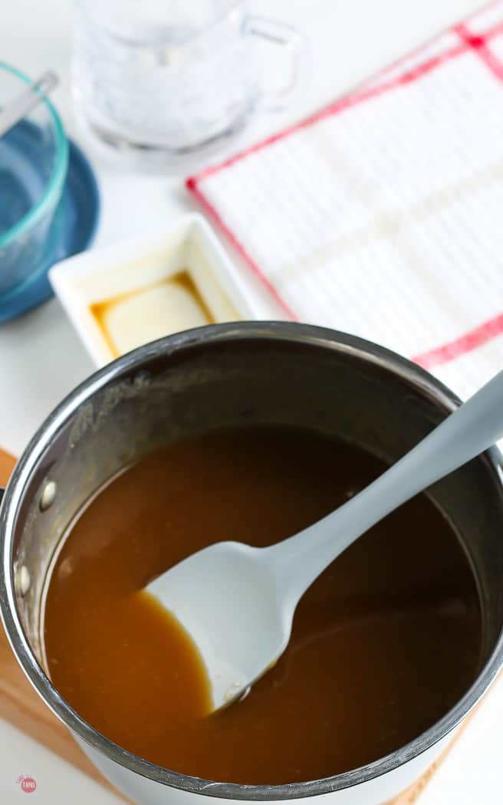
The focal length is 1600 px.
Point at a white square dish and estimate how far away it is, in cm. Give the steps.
Pixel: (150, 289)
Edge pixels: (64, 307), (236, 271)
Apparent size = sqrt((236 - 64)^2 + (307 - 271)^2) = 176 px
Real size: about 8.2 cm
Distance from the camera = focal length * real size / apparent size = 1600 * 8.2 / 176 = 74.5 cm
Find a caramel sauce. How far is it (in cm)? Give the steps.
Pixel: (340, 625)
Edge pixels: (47, 593), (479, 638)
Apparent size = sqrt((479 - 47)^2 + (638 - 593)^2) = 434 px
Real size: about 17.0 cm
Distance from the camera = focal length * real size / apparent size = 1600 * 17.0 / 434 = 62.7 cm
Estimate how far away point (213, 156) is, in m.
0.821
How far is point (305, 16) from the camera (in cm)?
86.1
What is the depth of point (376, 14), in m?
0.860
